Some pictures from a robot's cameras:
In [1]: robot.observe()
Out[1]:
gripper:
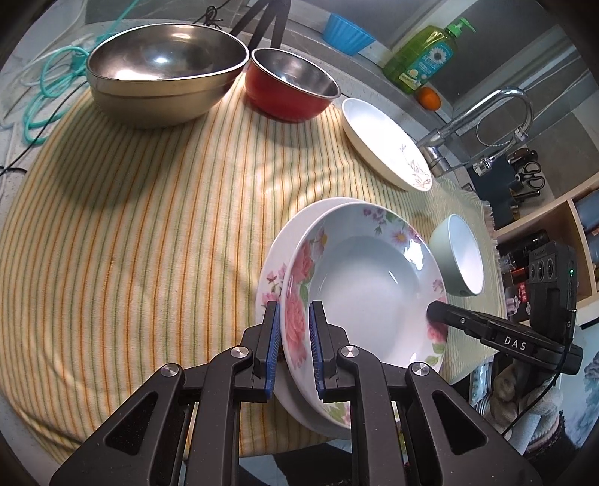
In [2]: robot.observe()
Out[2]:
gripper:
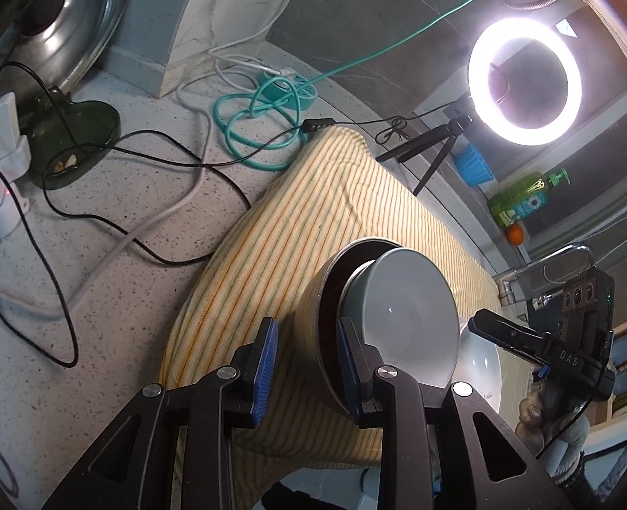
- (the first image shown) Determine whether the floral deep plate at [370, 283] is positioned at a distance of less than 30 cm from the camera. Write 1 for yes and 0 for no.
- 1
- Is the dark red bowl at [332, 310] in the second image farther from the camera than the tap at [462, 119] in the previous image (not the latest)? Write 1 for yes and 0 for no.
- 0
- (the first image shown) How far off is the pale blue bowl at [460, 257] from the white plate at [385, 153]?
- 19.5 cm
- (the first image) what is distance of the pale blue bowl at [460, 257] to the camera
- 26.9 cm
